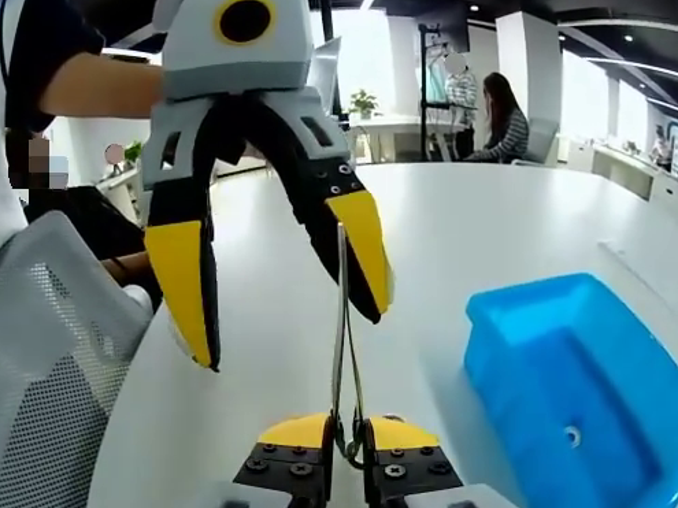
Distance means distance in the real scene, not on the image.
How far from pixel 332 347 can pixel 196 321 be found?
13.0cm

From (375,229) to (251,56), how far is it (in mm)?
102

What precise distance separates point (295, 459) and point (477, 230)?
34.2 centimetres

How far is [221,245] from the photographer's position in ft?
1.20

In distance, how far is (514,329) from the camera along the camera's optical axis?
0.530ft

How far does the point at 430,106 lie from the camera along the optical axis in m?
1.60

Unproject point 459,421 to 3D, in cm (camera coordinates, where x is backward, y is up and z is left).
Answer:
(-13.4, -9.4, -6.9)

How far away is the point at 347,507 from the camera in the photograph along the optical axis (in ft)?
0.33

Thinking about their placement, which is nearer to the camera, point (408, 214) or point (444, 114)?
point (408, 214)

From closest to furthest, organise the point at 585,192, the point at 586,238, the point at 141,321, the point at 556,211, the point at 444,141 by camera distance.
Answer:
the point at 141,321 < the point at 586,238 < the point at 556,211 < the point at 585,192 < the point at 444,141

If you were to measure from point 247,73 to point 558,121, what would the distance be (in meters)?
4.67

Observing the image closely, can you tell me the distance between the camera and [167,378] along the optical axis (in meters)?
0.18

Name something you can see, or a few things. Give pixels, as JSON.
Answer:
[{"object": "tweezers", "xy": [343, 322]}, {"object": "blue container", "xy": [623, 363]}]

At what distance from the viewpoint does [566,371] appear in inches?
5.60

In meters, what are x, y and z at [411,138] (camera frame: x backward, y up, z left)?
(-2.437, 1.061, -0.643)

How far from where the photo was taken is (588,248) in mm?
282

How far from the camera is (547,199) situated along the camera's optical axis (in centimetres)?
44.2
